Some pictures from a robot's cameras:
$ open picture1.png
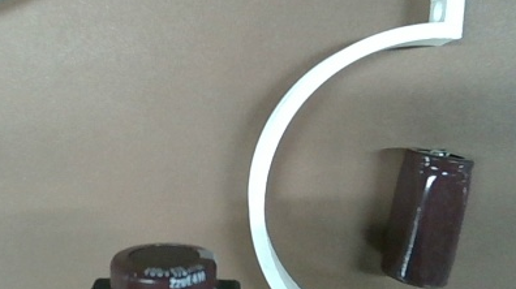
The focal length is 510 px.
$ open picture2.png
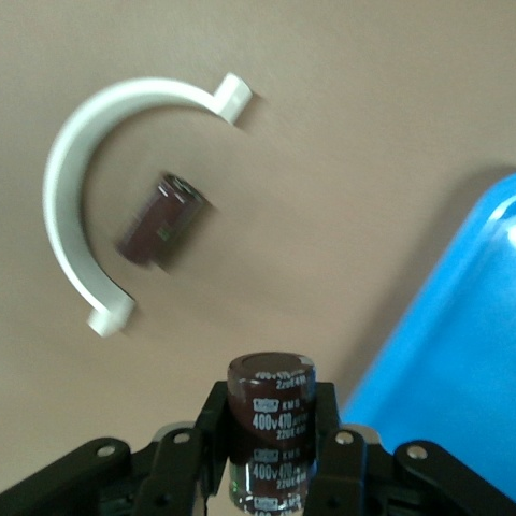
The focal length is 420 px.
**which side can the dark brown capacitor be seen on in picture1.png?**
right

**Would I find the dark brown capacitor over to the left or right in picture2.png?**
left

